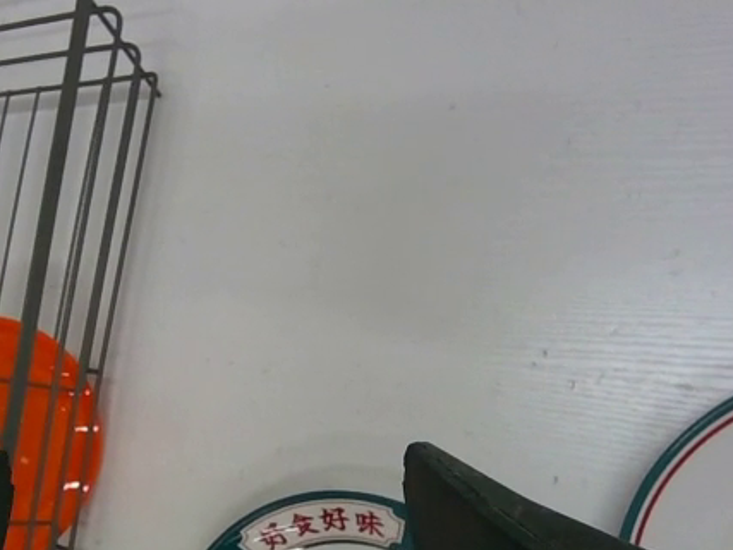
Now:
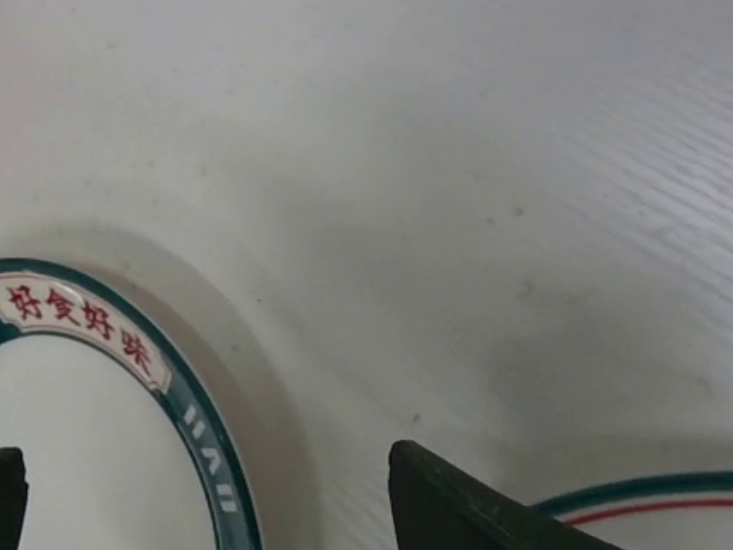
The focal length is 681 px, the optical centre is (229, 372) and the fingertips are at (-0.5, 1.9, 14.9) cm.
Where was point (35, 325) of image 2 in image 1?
out of view
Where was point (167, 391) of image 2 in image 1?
[402, 538]
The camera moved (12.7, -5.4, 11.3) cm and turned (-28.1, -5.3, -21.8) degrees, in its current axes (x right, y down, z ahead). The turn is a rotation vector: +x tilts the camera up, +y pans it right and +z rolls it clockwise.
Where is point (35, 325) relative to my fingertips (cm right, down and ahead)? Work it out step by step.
Same point in image 1: out of view, so can't triangulate
Estimated depth ≈ 24.6 cm
Right of the camera = (x - centre x) × depth / focal length = (35 - 229) × 24.6 / 681 = -7.0 cm
Down from the camera = (y - centre y) × depth / focal length = (325 - 372) × 24.6 / 681 = -1.7 cm
Offset = (right, down, depth) - fingertips = (-7.0, -1.7, 24.6) - (-0.5, 1.9, 14.9) = (-6.5, -3.6, 9.7) cm
Between the fingers? no
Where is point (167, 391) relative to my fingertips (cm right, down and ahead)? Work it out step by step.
Same point in image 1: (402, 538)
Lens distortion: small
Corrected for the turn = (402, 538) rotated by (28.1, 5.3, 21.8) degrees = (455, 271)
Shift in x = 455 - 167 = 288 px
Pixels from centre = 455 - 229 = 226 px
Depth = (focal length × move right - pixels from centre × move ahead) / shift = (681 × 12.7 - 226 × 11.3) / 288 = (8648.7 - 2553.8) / 288 = 6094.9 / 288 = 21.2 cm
Right of the camera = (x - centre x) × depth / focal length = (167 - 229) × 21.2 / 681 = -1.9 cm
Down from the camera = (y - centre y) × depth / focal length = (391 - 372) × 21.2 / 681 = 0.6 cm
Offset = (right, down, depth) - fingertips = (-1.9, 0.6, 21.2) - (-0.5, 1.9, 14.9) = (-1.4, -1.3, 6.3) cm
Between the fingers? no
